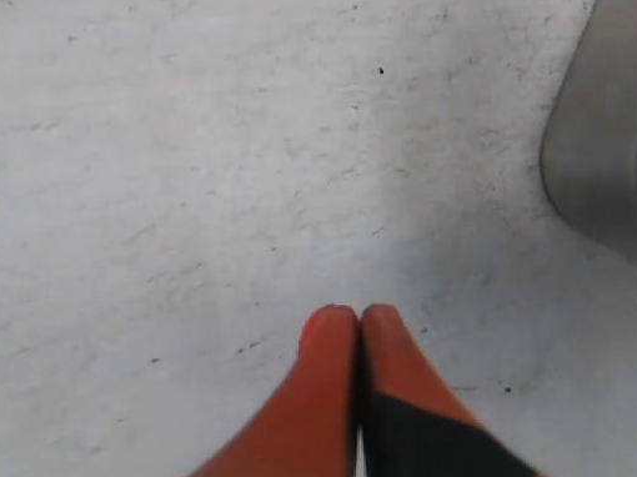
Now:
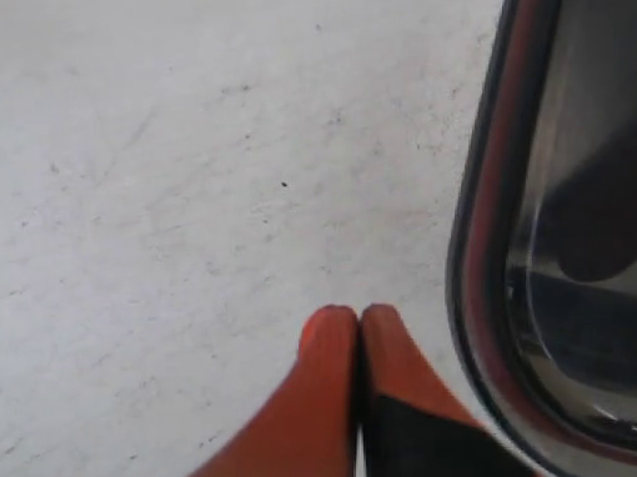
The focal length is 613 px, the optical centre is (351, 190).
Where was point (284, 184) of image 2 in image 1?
[381, 70]
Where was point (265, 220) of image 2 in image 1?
[355, 105]
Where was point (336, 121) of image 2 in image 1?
[442, 17]
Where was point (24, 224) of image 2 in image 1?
[71, 38]
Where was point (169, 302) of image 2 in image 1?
[235, 177]
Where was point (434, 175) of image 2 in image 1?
[515, 97]
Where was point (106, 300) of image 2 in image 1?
[161, 160]
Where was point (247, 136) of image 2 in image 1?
[355, 7]
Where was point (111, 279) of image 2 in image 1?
[172, 135]
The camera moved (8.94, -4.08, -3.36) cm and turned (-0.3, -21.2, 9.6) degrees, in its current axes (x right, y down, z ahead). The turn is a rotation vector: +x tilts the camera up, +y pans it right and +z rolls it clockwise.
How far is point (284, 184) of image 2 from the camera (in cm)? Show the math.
In image 1: (381, 70)
Lens distortion: small
With the camera's turn undone = (381, 70) rotated by (0.3, 21.2, -9.6) degrees = (599, 32)
Parallax in x = 599 - 284 = 315 px
Pixels from centre = 599 - 351 = 248 px
Depth = (focal length × move right - pixels from centre × move ahead) / parallax = (613 × 8.94 - 248 × (-3.36)) / 315 = (5480.22 - (-833.28)) / 315 = 6313.5 / 315 = 20.0 cm
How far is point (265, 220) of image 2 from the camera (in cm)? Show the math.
In image 1: (355, 105)
Lens distortion: small
With the camera's turn undone = (355, 105) rotated by (0.3, 21.2, -9.6) degrees = (576, 76)
Parallax in x = 576 - 265 = 311 px
Pixels from centre = 576 - 351 = 225 px
Depth = (focal length × move right - pixels from centre × move ahead) / parallax = (613 × 8.94 - 225 × (-3.36)) / 311 = (5480.22 - (-756)) / 311 = 6236.22 / 311 = 20.1 cm
